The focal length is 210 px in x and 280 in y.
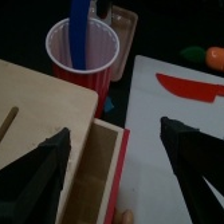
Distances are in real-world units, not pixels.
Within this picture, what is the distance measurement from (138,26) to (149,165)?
28.6cm

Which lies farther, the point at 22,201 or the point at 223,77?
the point at 223,77

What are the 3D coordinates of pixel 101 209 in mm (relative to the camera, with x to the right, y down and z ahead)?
(-9, 59, 169)

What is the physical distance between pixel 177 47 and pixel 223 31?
15.0 centimetres

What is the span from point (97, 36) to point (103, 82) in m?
0.068

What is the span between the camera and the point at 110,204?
17.4 centimetres

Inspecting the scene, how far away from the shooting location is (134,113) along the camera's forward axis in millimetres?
346

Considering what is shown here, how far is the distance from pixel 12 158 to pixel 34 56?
0.263 meters

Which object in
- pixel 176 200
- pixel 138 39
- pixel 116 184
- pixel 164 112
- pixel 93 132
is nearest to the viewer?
pixel 116 184

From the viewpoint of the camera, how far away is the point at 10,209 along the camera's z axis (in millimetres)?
71

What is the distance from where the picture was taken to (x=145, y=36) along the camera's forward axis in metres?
0.469

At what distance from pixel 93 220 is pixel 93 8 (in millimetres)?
384

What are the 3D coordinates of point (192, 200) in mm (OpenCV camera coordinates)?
(43, 35, 112)

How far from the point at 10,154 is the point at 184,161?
5.55 inches

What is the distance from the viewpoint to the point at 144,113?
348 mm

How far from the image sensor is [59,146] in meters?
0.122

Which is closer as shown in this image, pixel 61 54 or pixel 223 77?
pixel 61 54

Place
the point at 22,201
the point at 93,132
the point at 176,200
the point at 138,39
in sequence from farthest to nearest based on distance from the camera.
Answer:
the point at 138,39
the point at 176,200
the point at 93,132
the point at 22,201

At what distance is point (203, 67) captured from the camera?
1.400 ft

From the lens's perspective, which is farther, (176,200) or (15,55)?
(15,55)

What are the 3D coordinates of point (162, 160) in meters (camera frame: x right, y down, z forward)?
(0.074, 0.053, 0.305)

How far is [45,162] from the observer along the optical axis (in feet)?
0.325

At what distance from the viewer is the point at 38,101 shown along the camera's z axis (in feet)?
0.684
